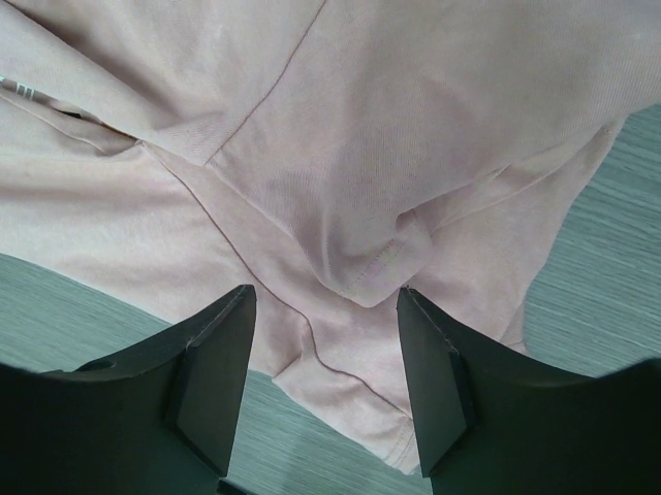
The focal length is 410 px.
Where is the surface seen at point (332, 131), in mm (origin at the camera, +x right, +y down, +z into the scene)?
(0, -51, 178)

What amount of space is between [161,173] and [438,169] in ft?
0.47

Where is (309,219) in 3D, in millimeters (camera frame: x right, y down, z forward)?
(-11, -13, 192)

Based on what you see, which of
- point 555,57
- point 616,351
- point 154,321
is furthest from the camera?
point 154,321

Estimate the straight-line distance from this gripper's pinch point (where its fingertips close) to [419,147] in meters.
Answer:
0.08

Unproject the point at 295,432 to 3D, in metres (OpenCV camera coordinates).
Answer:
(-0.025, 0.126, 0.274)

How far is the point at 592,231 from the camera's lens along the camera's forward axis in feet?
0.62

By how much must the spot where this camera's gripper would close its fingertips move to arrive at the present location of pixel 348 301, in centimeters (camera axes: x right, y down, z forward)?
(1.1, 1.0, 6.0)

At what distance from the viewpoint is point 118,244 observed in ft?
0.79

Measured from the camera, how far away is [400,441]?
0.23 metres

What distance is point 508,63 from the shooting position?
0.500 feet

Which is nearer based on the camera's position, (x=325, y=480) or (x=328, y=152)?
(x=328, y=152)

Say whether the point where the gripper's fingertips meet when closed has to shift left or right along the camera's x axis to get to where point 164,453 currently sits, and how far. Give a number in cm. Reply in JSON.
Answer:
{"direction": "left", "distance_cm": 2.7}

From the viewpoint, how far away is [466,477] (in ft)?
0.26

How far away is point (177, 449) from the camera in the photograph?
7.7cm

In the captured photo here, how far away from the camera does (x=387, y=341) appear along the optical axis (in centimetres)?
21.2

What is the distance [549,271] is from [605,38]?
0.10m

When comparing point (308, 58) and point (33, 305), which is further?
point (33, 305)

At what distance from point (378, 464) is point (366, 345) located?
0.11 m

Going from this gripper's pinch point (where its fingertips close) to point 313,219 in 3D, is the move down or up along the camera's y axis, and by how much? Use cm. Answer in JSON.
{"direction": "up", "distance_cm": 3.1}

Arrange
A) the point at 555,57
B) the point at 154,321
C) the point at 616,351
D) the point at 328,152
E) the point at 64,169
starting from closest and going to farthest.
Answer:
the point at 555,57, the point at 328,152, the point at 616,351, the point at 64,169, the point at 154,321

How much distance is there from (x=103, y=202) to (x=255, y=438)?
18.7 cm

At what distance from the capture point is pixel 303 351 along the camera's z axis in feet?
0.71

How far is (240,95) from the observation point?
183 millimetres

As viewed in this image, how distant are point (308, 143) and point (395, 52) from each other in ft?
0.17

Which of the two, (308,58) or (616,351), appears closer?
(308,58)

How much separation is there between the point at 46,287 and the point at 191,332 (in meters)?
0.25
